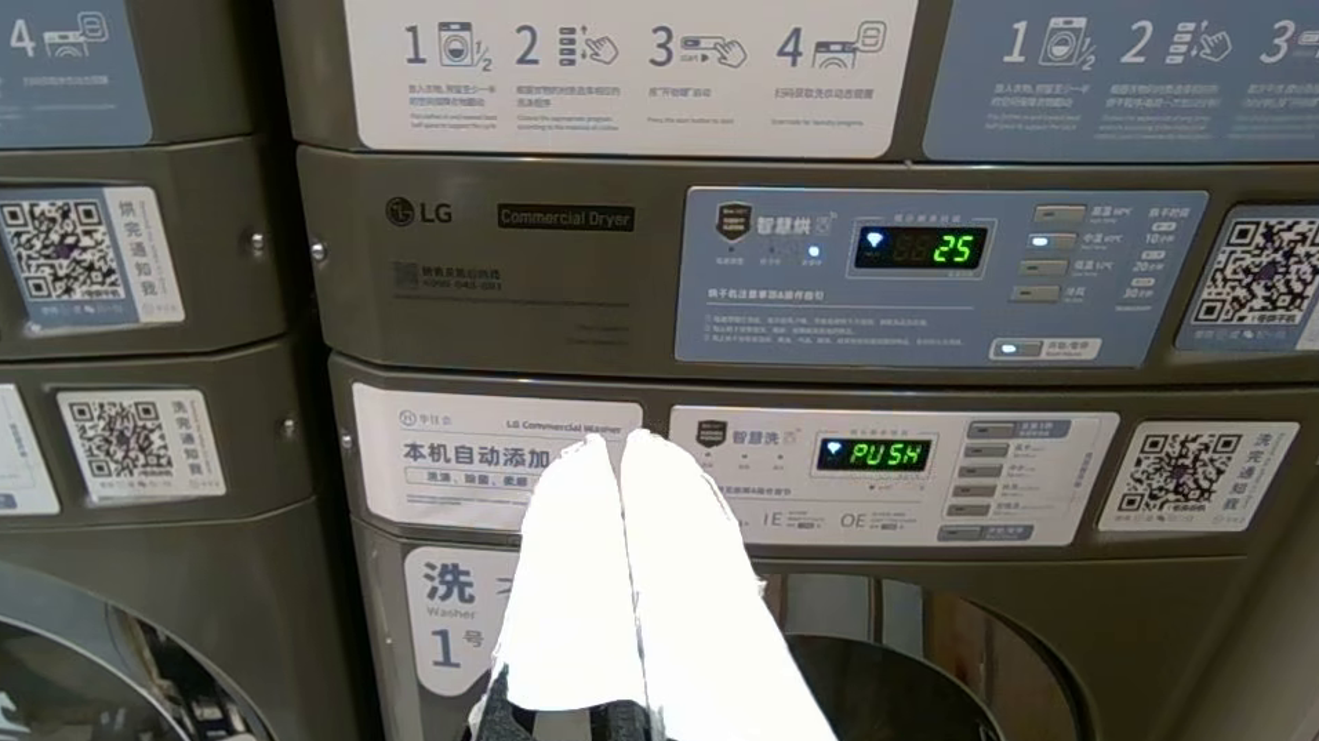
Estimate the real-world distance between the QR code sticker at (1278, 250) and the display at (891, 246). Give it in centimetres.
22.0 centimetres
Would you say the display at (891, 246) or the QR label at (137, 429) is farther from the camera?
the QR label
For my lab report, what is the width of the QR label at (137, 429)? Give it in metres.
0.095 metres
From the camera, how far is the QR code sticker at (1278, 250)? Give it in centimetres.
51.0 centimetres
